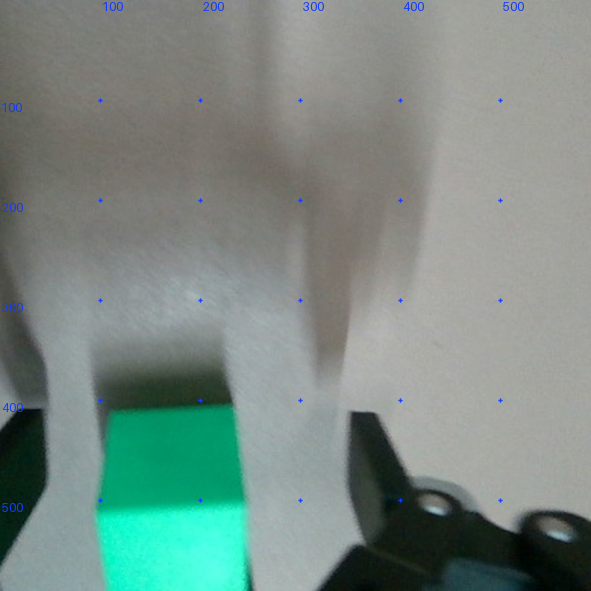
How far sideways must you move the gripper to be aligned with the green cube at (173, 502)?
Something like 0.3 cm left.
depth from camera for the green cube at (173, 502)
About 12.8 cm from the camera.
